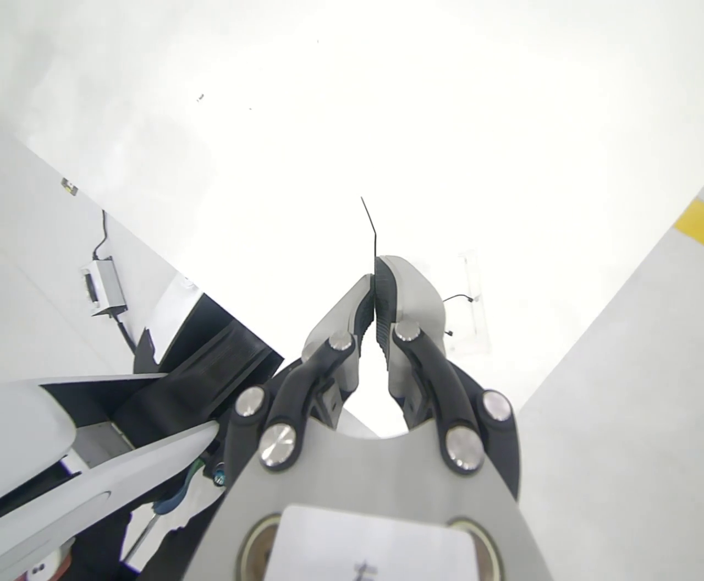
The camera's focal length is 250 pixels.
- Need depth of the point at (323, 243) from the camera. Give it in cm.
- roughly 28.4 centimeters
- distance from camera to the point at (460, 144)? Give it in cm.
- roughly 25.0 centimeters
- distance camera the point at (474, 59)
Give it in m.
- roughly 0.246 meters
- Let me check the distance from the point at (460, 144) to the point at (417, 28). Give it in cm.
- roughly 13.2 centimeters
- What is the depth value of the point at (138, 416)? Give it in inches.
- roughly 24.3 inches
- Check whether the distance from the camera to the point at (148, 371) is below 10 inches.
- no
